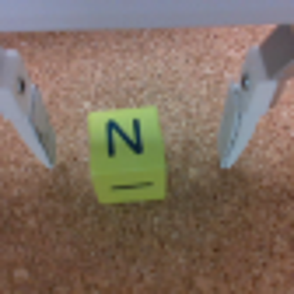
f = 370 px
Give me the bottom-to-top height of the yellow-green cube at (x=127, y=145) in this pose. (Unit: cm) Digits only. 3.4
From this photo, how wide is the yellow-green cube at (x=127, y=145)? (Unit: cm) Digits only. 3.2
